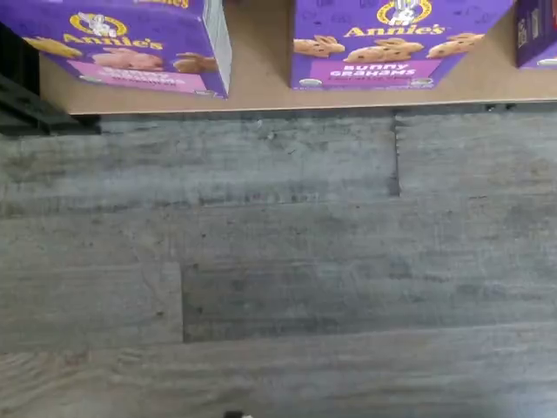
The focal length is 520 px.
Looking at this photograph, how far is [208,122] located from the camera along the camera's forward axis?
0.57 meters

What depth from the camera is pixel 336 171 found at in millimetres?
571

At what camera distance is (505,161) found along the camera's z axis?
22.60 inches

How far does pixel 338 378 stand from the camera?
0.56m

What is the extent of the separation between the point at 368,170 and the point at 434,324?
179 millimetres

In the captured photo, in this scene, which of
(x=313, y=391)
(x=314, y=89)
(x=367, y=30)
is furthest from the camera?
(x=313, y=391)

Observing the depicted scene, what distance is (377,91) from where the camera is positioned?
1.650 ft

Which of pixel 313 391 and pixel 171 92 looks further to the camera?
pixel 313 391

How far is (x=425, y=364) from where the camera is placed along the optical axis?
21.97 inches

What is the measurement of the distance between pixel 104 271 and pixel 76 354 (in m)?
0.09

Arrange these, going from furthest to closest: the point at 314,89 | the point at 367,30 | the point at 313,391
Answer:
the point at 313,391 > the point at 314,89 > the point at 367,30

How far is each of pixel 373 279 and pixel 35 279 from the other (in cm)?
36.1

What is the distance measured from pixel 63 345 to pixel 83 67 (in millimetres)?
293

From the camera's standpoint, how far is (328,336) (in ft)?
1.83

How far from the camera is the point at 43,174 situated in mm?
569

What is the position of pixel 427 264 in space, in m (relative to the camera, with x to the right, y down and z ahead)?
(0.152, 0.049, 0.565)

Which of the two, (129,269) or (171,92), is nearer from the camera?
(171,92)

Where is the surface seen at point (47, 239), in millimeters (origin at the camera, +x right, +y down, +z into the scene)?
(-255, 22, 564)

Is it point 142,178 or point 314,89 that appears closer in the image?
point 314,89

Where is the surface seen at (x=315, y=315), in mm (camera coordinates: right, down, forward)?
(32, 104, 560)

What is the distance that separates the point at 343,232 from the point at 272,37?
0.696 feet

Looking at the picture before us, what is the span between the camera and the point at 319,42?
381 millimetres

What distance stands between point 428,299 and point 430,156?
0.506 ft
